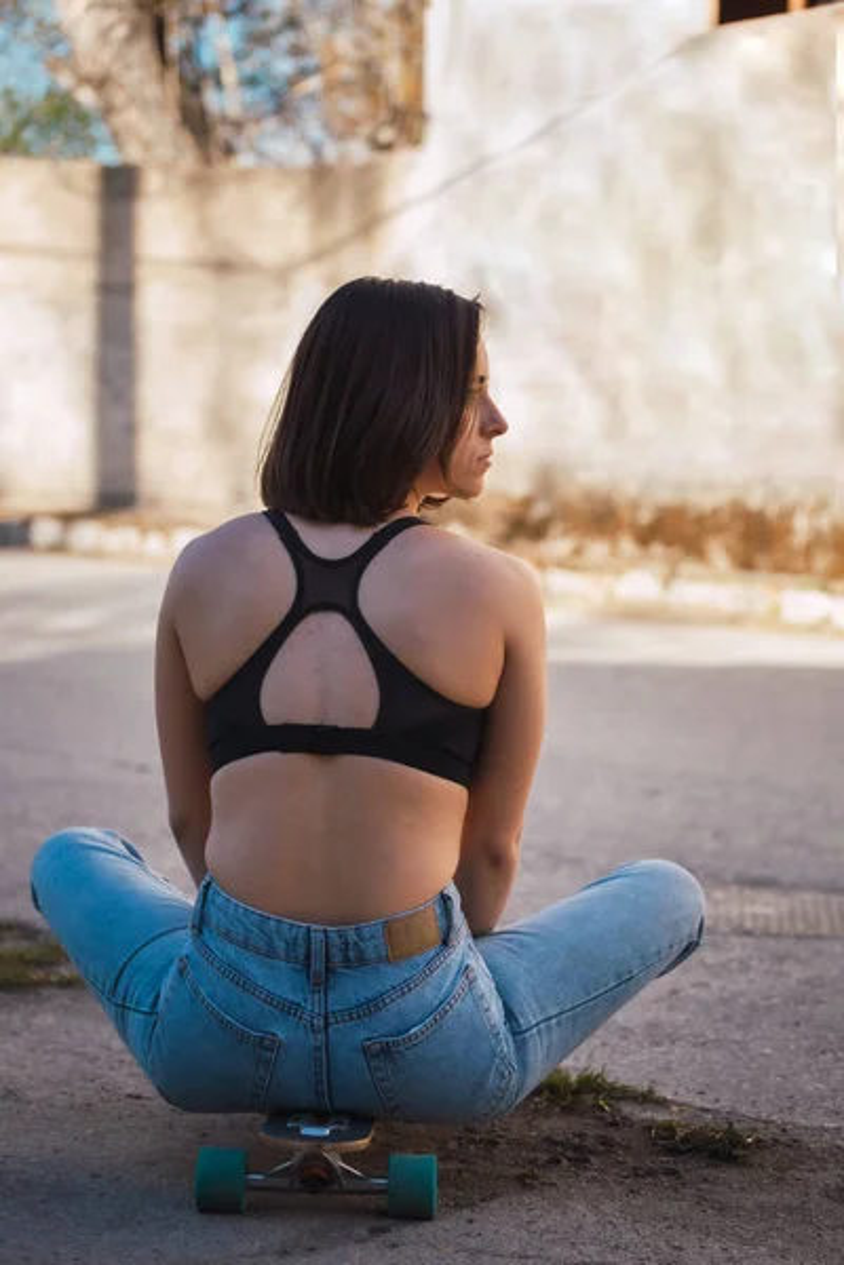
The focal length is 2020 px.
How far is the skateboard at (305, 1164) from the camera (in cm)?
246.9
